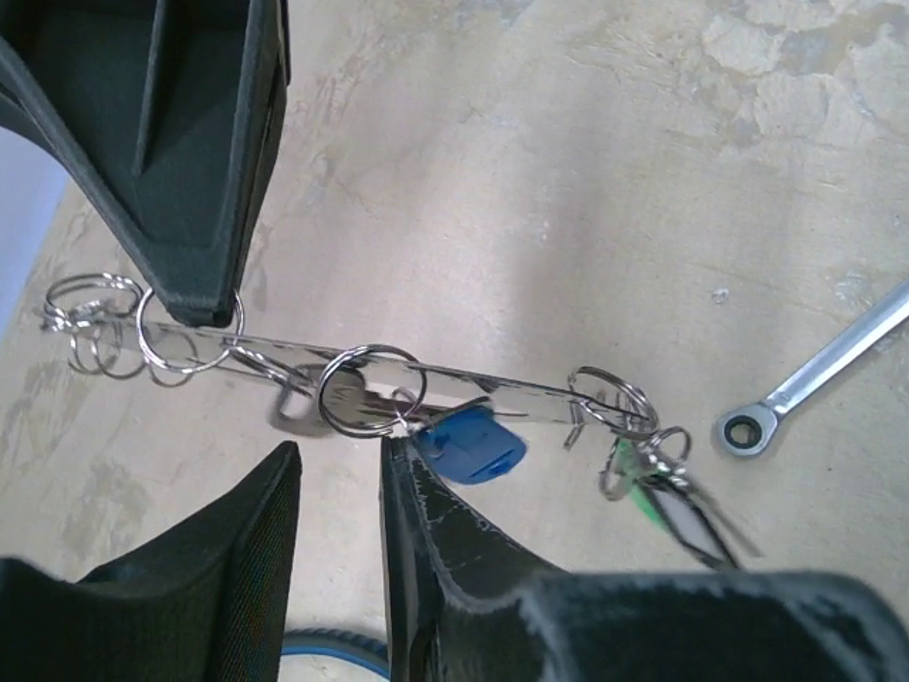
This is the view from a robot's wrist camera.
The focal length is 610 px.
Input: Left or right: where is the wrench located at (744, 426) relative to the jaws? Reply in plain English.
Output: Going by the photo, right.
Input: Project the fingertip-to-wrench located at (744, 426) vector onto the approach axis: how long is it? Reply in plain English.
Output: Around 5.8 cm forward.
